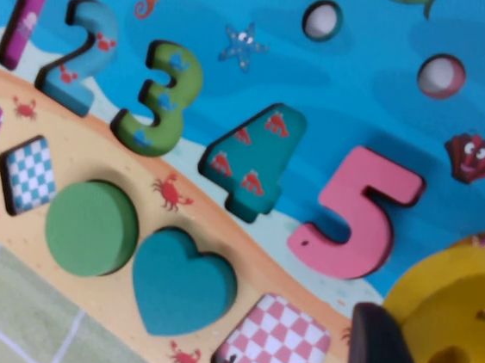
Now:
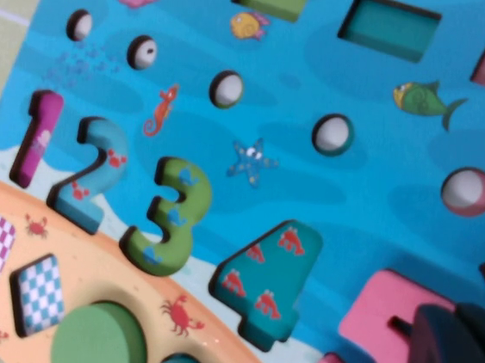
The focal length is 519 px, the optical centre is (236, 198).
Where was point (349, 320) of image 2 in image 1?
[327, 191]
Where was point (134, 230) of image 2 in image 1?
[125, 112]
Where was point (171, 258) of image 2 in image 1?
[161, 141]
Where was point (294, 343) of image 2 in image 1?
[276, 214]
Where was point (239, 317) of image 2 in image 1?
[226, 194]
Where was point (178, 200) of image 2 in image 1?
[169, 85]
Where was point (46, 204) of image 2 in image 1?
[35, 86]
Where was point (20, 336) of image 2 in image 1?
[10, 215]
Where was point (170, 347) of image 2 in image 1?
[161, 221]
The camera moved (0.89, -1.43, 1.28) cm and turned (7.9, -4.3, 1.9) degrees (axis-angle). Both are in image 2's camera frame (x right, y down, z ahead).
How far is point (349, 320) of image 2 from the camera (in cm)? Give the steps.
In image 1: (327, 191)
Lens distortion: small
Without the rotation = (327, 191) rotated by (-7.9, 4.3, -1.9) degrees = (370, 260)
Shift in y = 260 - 320 = -60 px
Pixels from centre = 260 - 198 = 62 px
Depth = (focal length * move down - pixels from centre * move ahead) / shift = (519 * (-1.43) - 62 * 1.28) / (-60) = (-742.17 - 79.36) / (-60) = -821.53 / (-60) = 13.7 cm
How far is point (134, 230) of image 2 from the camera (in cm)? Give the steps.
In image 1: (125, 112)
Lens distortion: small
Without the rotation = (125, 112) rotated by (-7.9, 4.3, -1.9) degrees = (165, 188)
Shift in y = 188 - 230 = -42 px
Pixels from centre = 188 - 198 = -10 px
Depth = (focal length * move down - pixels from centre * move ahead) / shift = (519 * (-1.43) - (-10) * 1.28) / (-42) = (-742.17 - (-12.8)) / (-42) = -729.37 / (-42) = 17.4 cm
